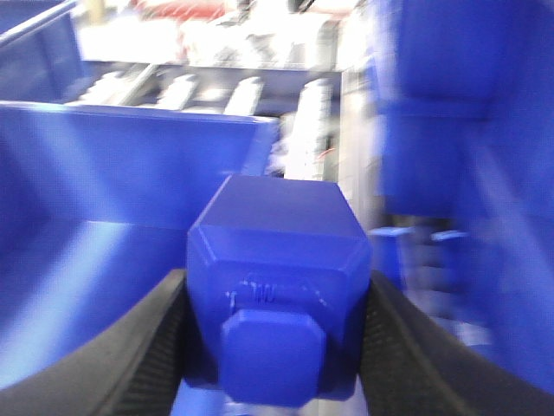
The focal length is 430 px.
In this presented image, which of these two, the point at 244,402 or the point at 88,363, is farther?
the point at 244,402

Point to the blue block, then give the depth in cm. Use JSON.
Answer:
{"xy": [274, 286], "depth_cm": 9.7}

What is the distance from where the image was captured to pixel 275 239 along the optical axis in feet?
0.334

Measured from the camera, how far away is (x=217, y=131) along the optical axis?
484 millimetres

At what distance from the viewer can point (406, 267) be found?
0.494 m

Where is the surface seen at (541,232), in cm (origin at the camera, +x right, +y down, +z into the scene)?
(21.9, 3.2, 35.9)

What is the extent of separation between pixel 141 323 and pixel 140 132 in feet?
1.472

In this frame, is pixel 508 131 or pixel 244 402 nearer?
pixel 244 402

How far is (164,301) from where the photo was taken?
0.098 meters

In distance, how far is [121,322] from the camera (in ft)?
0.289

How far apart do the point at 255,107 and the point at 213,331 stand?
0.862 metres

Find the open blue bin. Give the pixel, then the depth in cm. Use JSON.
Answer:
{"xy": [104, 226], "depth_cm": 59.8}

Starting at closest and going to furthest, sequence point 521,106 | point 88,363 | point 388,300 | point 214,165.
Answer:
point 88,363
point 388,300
point 521,106
point 214,165

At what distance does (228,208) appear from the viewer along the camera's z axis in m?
0.120

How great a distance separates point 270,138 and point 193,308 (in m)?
0.367

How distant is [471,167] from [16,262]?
0.566 metres

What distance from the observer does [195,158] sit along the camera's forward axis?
1.690 feet

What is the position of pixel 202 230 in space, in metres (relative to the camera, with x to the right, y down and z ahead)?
(-0.018, 0.009, 0.104)

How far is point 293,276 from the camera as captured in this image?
9.6cm
